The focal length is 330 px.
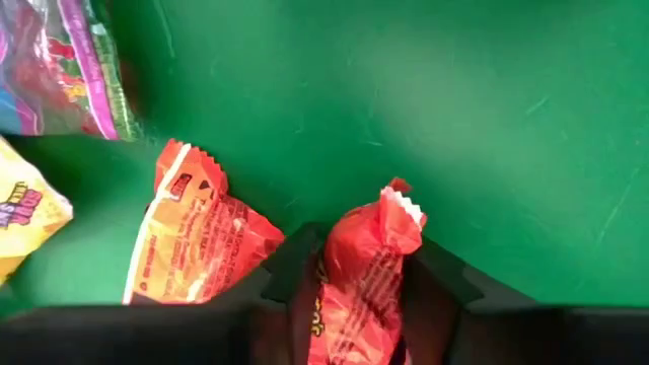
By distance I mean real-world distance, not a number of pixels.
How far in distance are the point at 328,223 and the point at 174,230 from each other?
0.048m

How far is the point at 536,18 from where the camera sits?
98 millimetres

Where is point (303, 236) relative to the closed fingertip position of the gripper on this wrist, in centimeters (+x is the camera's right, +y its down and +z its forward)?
(-1.6, -0.4, -1.9)

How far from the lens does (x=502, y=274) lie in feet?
0.366

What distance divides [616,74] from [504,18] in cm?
3.8

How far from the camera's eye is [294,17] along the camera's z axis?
103 mm

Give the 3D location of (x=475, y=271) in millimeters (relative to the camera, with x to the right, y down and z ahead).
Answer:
(33, 20, 72)

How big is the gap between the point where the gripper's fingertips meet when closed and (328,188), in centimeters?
1.9

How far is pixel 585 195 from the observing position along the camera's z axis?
0.346 ft

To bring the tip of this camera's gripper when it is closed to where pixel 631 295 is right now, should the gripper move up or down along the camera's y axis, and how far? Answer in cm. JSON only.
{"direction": "down", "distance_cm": 2.0}

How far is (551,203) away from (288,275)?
0.091 m

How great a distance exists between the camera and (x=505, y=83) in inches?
4.00

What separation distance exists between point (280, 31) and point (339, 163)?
0.149 ft

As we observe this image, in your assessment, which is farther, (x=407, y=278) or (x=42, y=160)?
(x=42, y=160)

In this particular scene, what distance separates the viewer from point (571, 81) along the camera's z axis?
0.100 m

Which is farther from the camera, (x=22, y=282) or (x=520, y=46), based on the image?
(x=22, y=282)

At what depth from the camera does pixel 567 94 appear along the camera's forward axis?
0.331ft

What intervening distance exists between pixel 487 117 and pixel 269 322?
96 millimetres

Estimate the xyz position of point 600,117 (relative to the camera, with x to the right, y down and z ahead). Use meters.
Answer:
(0.086, -0.020, 0.101)

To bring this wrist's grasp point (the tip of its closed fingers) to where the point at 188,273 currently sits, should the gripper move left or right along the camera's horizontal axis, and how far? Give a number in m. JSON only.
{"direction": "left", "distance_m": 0.052}

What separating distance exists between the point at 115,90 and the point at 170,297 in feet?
0.211

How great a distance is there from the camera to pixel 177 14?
0.105 m

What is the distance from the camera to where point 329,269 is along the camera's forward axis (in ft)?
0.303

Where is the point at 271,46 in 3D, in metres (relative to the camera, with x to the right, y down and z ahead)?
(-0.017, -0.043, 0.105)
